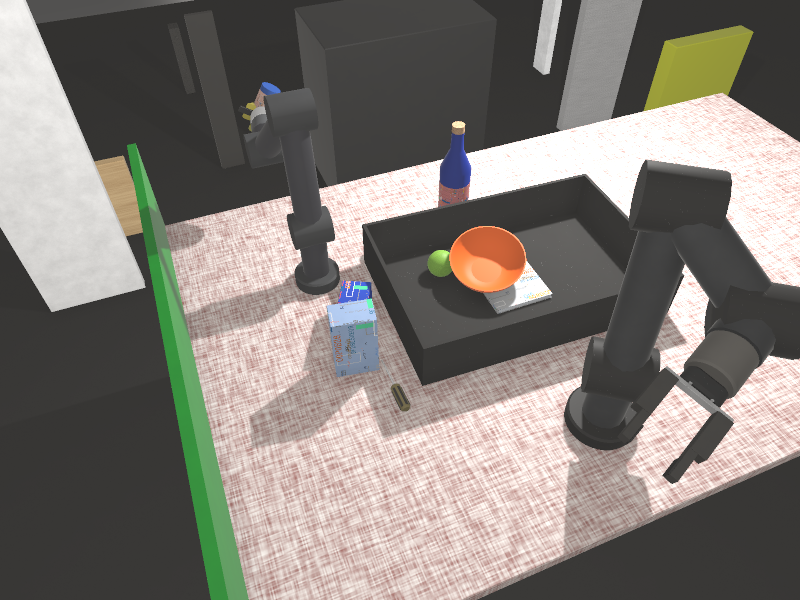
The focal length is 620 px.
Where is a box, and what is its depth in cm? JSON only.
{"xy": [354, 337], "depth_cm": 122.0}
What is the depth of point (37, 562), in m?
1.90
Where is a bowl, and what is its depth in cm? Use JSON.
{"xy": [487, 259], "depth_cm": 149.1}
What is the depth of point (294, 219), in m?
1.34
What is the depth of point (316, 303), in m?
1.45
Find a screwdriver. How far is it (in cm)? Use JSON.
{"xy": [399, 394], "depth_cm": 124.3}
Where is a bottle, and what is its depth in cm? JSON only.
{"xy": [455, 170], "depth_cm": 146.9}
